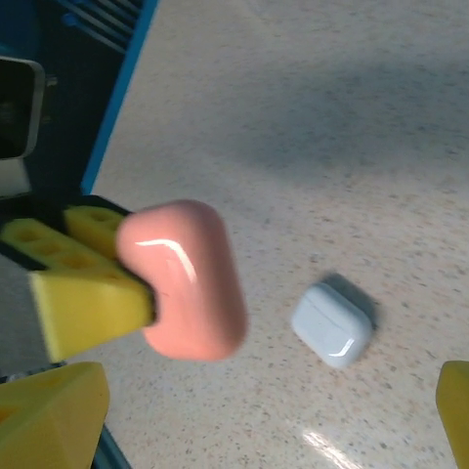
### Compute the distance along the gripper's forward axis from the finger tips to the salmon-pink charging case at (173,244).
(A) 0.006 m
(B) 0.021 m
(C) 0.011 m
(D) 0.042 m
(D) 0.042 m

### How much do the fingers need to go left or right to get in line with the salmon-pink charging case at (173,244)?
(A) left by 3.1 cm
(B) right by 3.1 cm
(A) left by 3.1 cm

